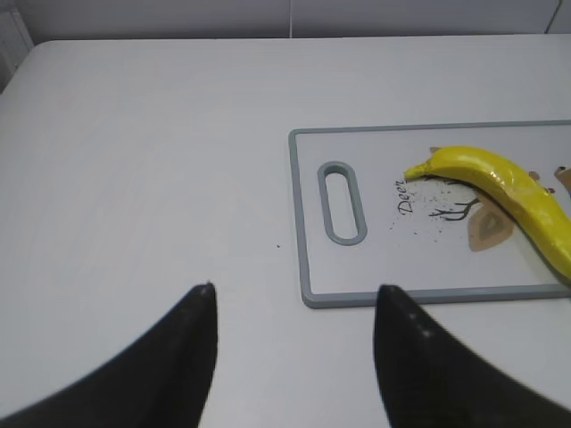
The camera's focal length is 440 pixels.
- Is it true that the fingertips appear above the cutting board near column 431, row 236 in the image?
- No.
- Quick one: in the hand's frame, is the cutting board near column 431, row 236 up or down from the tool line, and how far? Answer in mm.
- It's 108 mm down.
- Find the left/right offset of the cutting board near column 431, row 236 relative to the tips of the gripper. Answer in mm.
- Roughly 135 mm right for the cutting board.
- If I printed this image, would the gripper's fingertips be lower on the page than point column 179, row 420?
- No.
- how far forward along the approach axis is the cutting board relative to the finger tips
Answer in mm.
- It's 285 mm.
